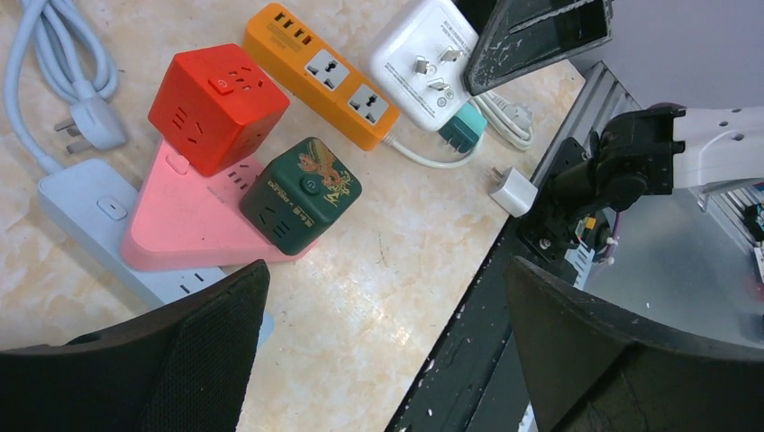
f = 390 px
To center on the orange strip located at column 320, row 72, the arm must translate left.
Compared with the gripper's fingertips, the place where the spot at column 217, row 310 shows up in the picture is lower.
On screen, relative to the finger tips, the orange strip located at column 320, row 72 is higher.
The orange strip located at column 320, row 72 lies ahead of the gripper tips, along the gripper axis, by 25 centimetres.
